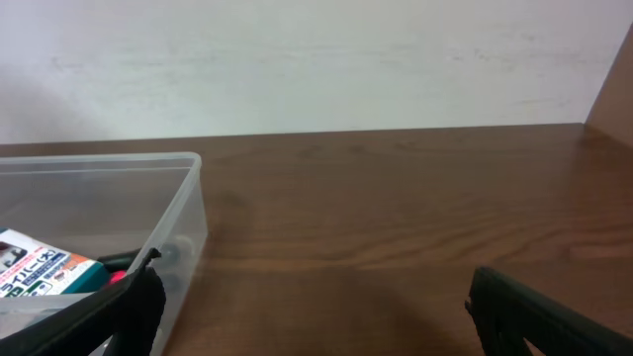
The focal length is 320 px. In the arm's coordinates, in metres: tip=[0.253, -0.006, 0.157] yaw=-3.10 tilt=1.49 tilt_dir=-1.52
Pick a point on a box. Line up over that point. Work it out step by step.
Box: pixel (111, 204)
Where the gripper would land: below the picture
Gap right in the picture: about -0.236 m
Gap up in the picture: about 0.228 m
Picture right, in the arm's axes = (cos(yaw), sin(yaw)) = (cos(-3.10), sin(-3.10)) = (-0.999, -0.042)
Picture up, in the arm's axes = (-sin(yaw), cos(yaw)) = (0.042, -0.999)
Move = gap right * picture right + gap up * picture up = -0.236 * (-0.999, -0.042) + 0.228 * (0.042, -0.999) = (0.245, -0.218) m
New position = tip + move = (0.253, -0.006) + (0.245, -0.218) = (0.498, -0.224) m
Distance to move = sqrt(0.245^2 + (-0.218)^2) = 0.328 m
Already lined up (within 0.02 m)? 0.328 >= 0.02, so no
